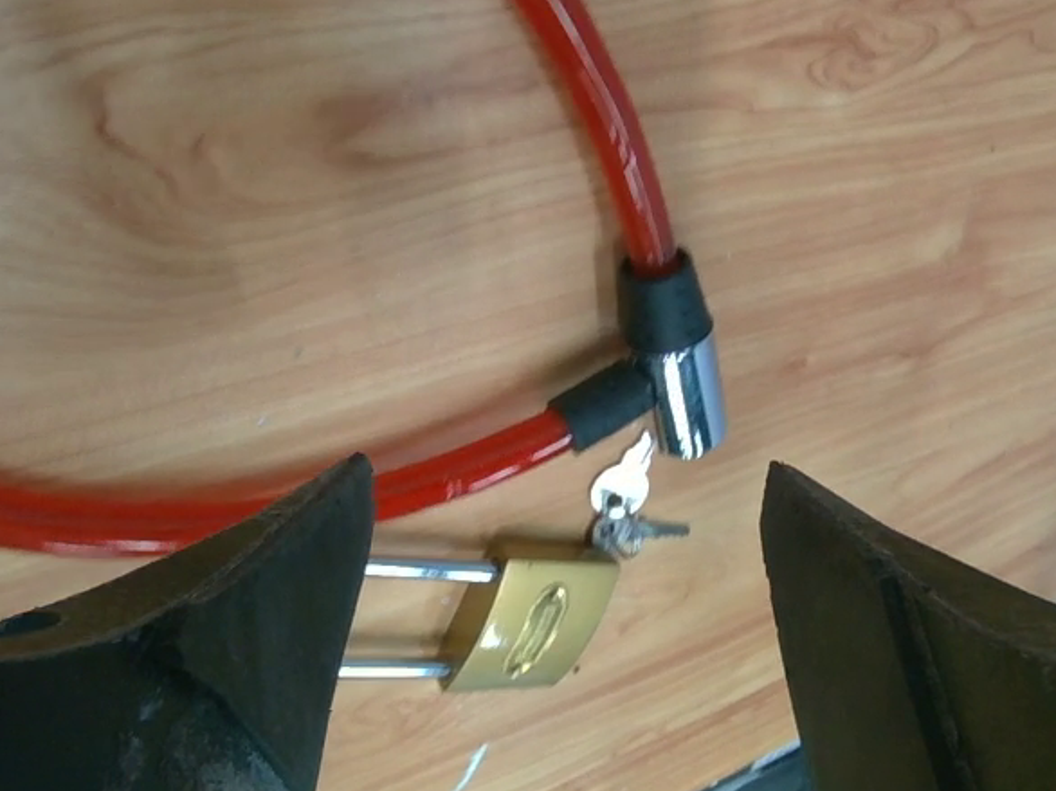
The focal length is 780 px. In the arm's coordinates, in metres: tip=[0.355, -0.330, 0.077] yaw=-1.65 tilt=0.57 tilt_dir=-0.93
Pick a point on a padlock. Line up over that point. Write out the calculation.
Padlock: at (523, 626)
Spot straight below the gripper: (454, 335)
Error right in the image ≈ 0.013 m
Error up in the image ≈ -0.100 m
Image right, in the arm's axes = (cos(yaw), sin(yaw)) = (cos(-1.65), sin(-1.65)) = (-0.079, -0.997)
Image up, in the arm's axes = (-sin(yaw), cos(yaw)) = (0.997, -0.079)
Move = error right * image right + error up * image up = 0.013 * (-0.079, -0.997) + (-0.100) * (0.997, -0.079) = (-0.101, -0.005) m
Target = tip + move = (0.355, -0.330) + (-0.101, -0.005) = (0.254, -0.335) m
Length of the move = sqrt((-0.101)^2 + (-0.005)^2) = 0.101 m
Lined up before moving (within 0.02 m)? 0.101 >= 0.02, so no
